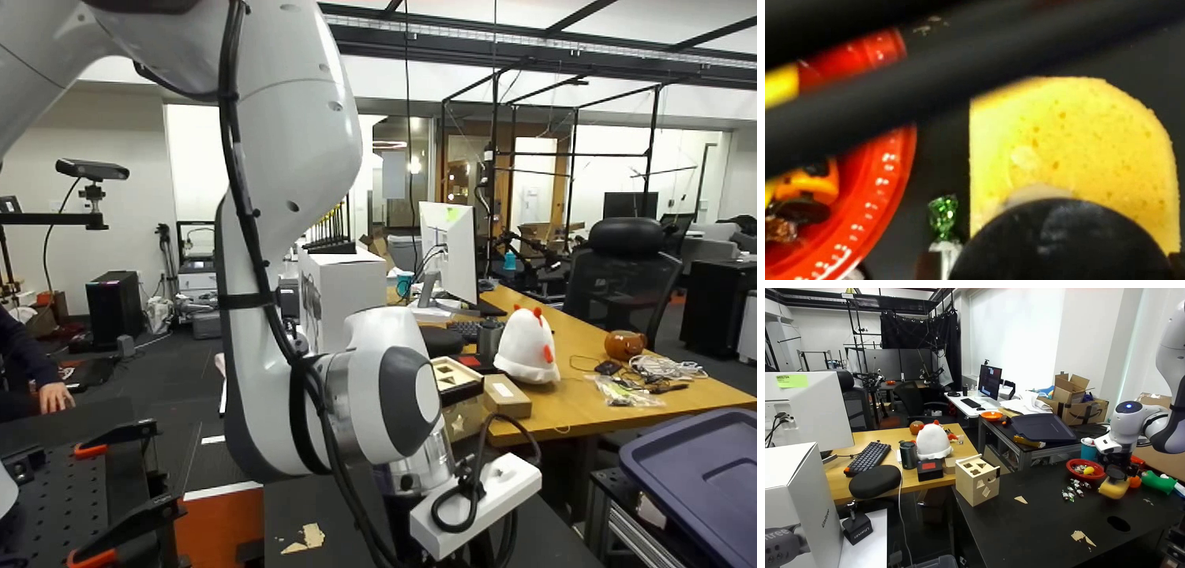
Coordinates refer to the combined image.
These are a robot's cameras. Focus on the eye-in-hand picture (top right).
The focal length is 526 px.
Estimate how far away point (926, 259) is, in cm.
15.1
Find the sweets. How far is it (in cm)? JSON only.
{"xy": [943, 216], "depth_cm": 26.2}
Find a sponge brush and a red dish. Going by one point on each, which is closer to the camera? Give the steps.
Sponge brush: pixel (1080, 146), depth: about 16.8 cm
Red dish: pixel (880, 189), depth: about 21.7 cm
Comparison: 16.8 < 21.7
Answer: sponge brush
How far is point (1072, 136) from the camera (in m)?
0.168
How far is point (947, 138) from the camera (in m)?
0.271
